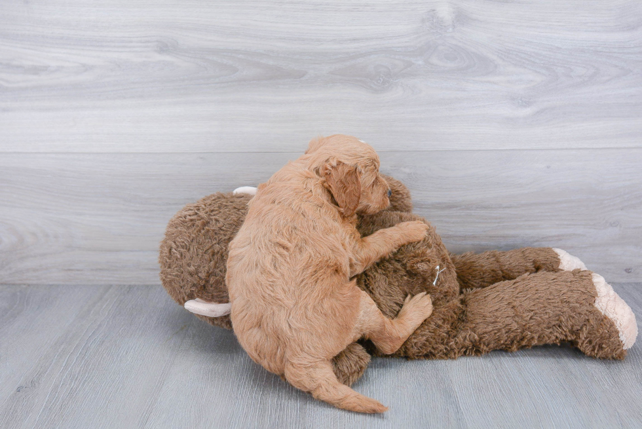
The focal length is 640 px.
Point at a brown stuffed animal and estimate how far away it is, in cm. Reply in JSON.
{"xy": [414, 269], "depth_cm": 85.1}
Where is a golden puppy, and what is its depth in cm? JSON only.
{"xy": [318, 268], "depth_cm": 76.7}
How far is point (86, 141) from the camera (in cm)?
100.7
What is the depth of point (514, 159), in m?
0.986
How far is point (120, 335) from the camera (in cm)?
95.5
